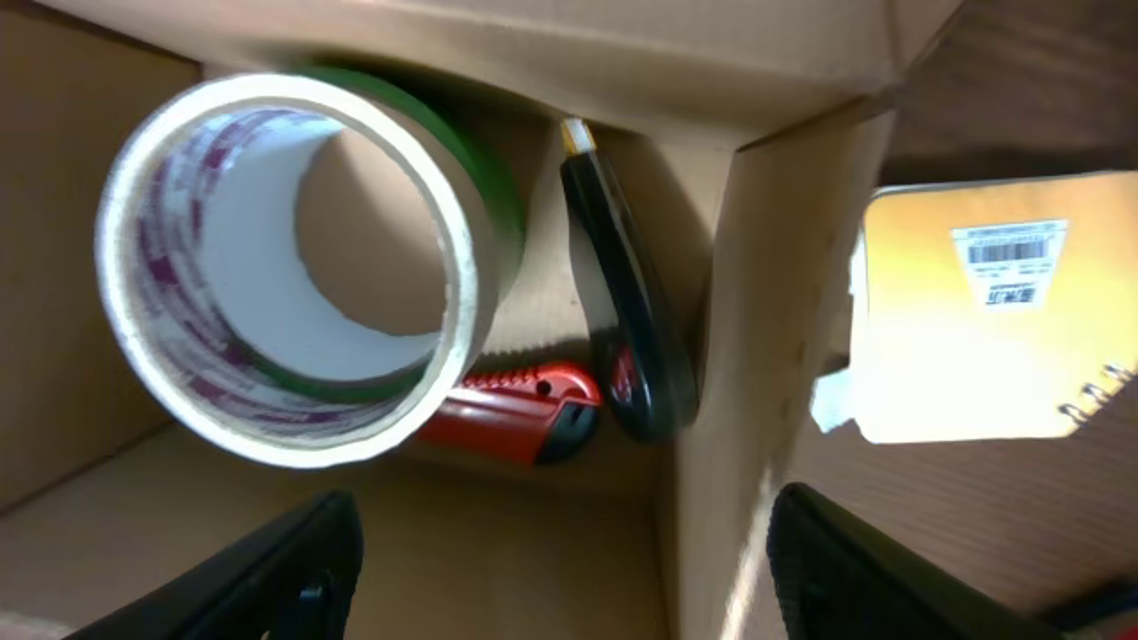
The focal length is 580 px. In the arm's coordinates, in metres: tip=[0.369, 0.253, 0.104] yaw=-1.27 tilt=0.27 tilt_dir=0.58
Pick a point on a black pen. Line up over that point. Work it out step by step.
Black pen: at (612, 304)
Where the gripper would land: (588, 371)
Gap right in the image ≈ 0.008 m
Gap up in the image ≈ 0.026 m
Image right, in the arm's axes = (cos(yaw), sin(yaw)) = (cos(-1.27), sin(-1.27)) = (0.296, -0.955)
Image up, in the arm's axes = (-sin(yaw), cos(yaw)) = (0.955, 0.296)
Move = gap right × image right + gap up × image up = 0.008 × (0.296, -0.955) + 0.026 × (0.955, 0.296) = (0.027, 0.000) m
Target = tip + move = (0.369, 0.253) + (0.027, 0.000) = (0.396, 0.253) m
Length of the move = √(0.027² + 0.000²) = 0.027 m
Lined up before the move (within 0.02 m)? 0.027 ≥ 0.02, so no
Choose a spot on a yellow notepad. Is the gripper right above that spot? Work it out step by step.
Yellow notepad: at (987, 320)
Where the gripper would land: (588, 371)
Gap right in the image ≈ 0.121 m
Gap up in the image ≈ 0.020 m
Image right, in the arm's axes = (cos(yaw), sin(yaw)) = (cos(-1.27), sin(-1.27)) = (0.296, -0.955)
Image up, in the arm's axes = (-sin(yaw), cos(yaw)) = (0.955, 0.296)
Move = gap right × image right + gap up × image up = 0.121 × (0.296, -0.955) + 0.020 × (0.955, 0.296) = (0.055, -0.110) m
Target = tip + move = (0.369, 0.253) + (0.055, -0.110) = (0.424, 0.143) m
Length of the move = √(0.055² + (-0.110)²) = 0.123 m
Lined up (within 0.02 m)? 0.123 ≥ 0.02, so no
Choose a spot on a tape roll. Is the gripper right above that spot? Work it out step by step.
Tape roll: at (292, 267)
Where the gripper would land: (588, 371)
Gap right in the image ≈ -0.102 m
Gap up in the image ≈ 0.034 m
Image right, in the arm's axes = (cos(yaw), sin(yaw)) = (cos(-1.27), sin(-1.27)) = (0.296, -0.955)
Image up, in the arm's axes = (-sin(yaw), cos(yaw)) = (0.955, 0.296)
Move = gap right × image right + gap up × image up = -0.102 × (0.296, -0.955) + 0.034 × (0.955, 0.296) = (0.002, 0.107) m
Target = tip + move = (0.369, 0.253) + (0.002, 0.107) = (0.371, 0.360) m
Length of the move = √(0.002² + 0.107²) = 0.107 m
Lined up (within 0.02 m)? 0.107 ≥ 0.02, so no
